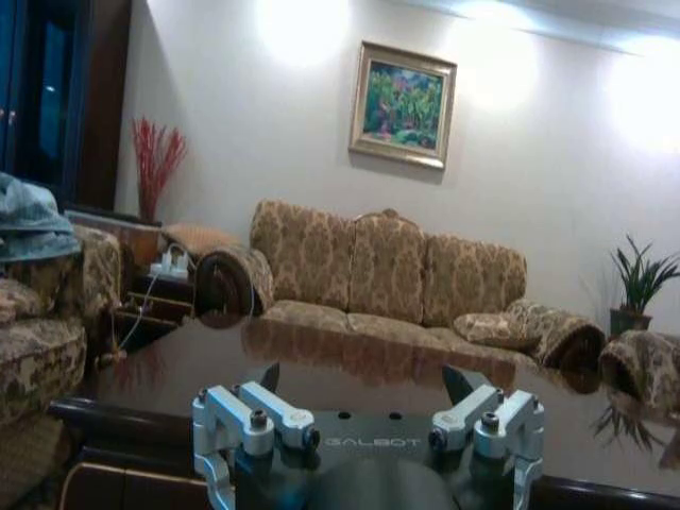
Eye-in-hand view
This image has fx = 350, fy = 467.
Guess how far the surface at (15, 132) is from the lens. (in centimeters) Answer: 230.0
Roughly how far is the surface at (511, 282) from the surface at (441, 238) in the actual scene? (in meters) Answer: 0.562
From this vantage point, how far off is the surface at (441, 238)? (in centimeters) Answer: 258.0
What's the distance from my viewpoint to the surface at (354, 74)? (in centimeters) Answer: 280.2
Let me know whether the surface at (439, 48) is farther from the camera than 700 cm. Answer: No.
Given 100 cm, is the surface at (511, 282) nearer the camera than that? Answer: No.
